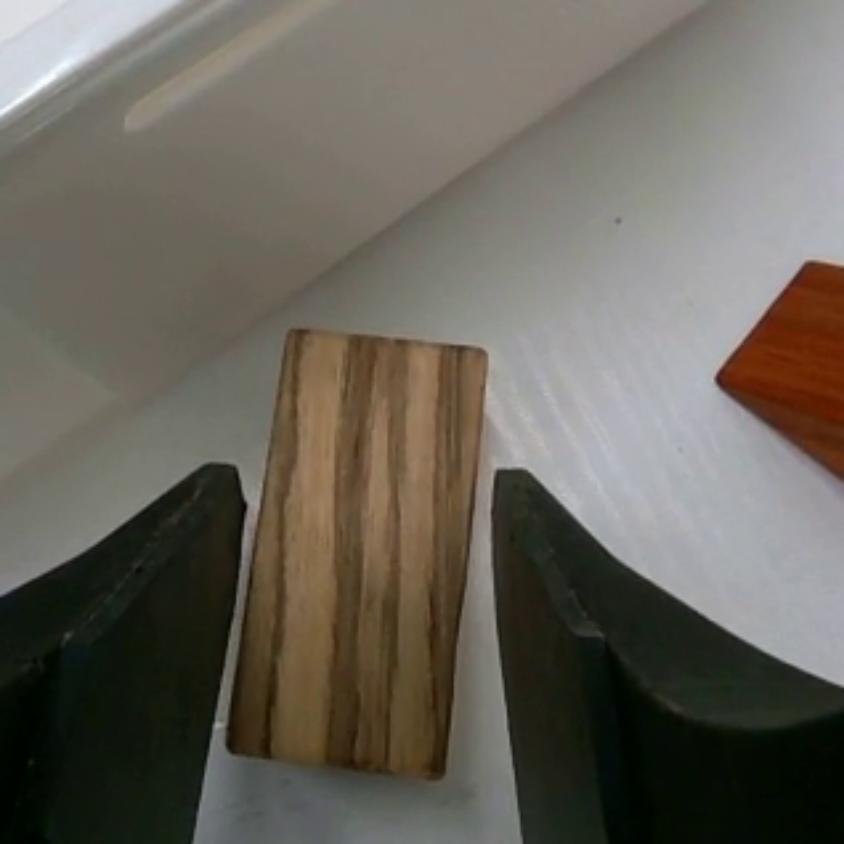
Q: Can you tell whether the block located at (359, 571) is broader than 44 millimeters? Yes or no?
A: No
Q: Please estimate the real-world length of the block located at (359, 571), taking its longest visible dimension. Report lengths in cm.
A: 5.4 centimeters
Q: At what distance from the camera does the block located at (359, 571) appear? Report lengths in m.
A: 0.131 meters
